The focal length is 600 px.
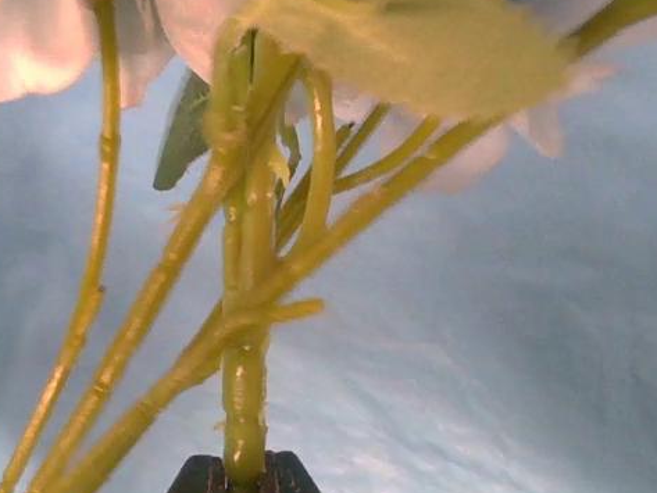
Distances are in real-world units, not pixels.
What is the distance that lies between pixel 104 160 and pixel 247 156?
0.155 metres

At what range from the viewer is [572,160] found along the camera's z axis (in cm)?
18.8

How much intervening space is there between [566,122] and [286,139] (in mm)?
126

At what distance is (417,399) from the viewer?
6.99 inches

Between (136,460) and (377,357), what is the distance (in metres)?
0.087

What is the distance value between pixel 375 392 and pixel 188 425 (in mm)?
62

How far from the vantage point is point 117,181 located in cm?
21.8

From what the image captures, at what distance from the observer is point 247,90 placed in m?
0.083

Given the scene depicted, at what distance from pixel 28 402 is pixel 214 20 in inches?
7.18

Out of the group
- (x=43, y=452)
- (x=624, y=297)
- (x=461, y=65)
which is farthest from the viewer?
(x=43, y=452)

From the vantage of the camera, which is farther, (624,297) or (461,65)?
(624,297)

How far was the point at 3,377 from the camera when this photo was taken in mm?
210

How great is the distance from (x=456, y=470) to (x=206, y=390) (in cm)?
8.0

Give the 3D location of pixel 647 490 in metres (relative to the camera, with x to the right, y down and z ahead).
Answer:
(0.079, 0.062, 0.159)

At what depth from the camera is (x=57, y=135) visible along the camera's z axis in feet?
0.776

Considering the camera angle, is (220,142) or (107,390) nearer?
(220,142)

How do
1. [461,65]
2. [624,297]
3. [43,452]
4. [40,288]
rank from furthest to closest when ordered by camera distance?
[40,288], [43,452], [624,297], [461,65]

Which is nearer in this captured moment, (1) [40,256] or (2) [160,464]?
(2) [160,464]

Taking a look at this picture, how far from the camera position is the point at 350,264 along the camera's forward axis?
0.194 meters

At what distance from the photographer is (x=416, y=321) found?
0.605ft

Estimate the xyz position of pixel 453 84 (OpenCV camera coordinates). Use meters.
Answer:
(0.013, -0.018, 0.070)

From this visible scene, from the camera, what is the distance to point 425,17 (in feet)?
0.214

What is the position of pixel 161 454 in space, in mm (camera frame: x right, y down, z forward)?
(-55, 69, 189)
